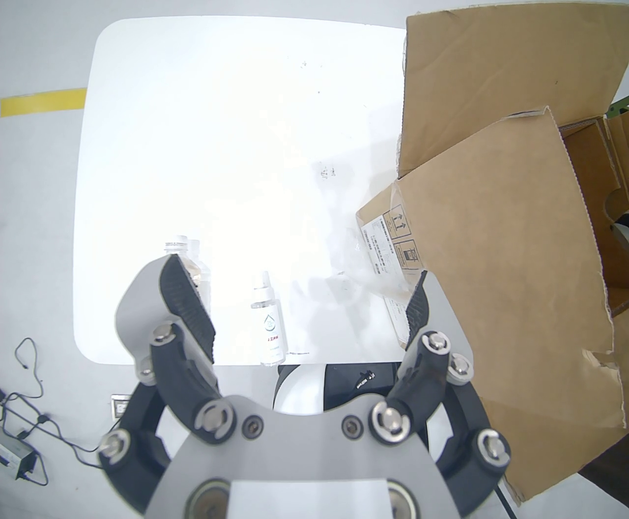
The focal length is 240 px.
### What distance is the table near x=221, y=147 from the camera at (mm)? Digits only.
378

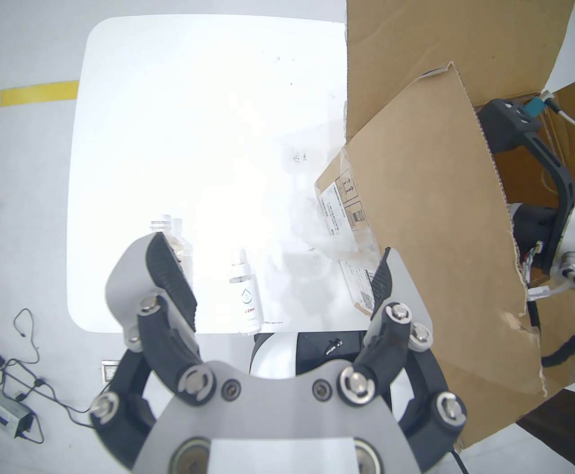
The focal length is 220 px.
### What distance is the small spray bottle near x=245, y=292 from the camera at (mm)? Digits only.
338

